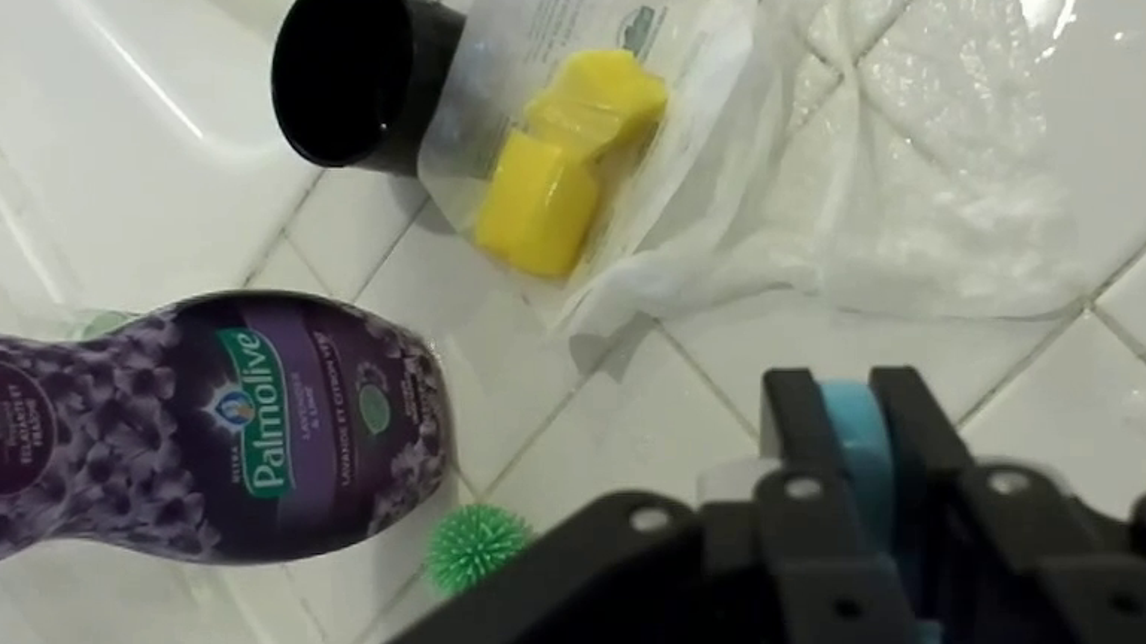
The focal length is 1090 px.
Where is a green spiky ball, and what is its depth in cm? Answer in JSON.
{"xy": [479, 537], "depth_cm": 41.8}
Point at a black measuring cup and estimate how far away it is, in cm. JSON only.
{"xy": [365, 38], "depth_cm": 43.2}
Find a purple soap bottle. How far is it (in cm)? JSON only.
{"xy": [219, 437], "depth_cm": 36.3}
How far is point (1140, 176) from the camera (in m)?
0.331
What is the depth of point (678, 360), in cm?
41.0
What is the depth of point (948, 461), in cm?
13.7
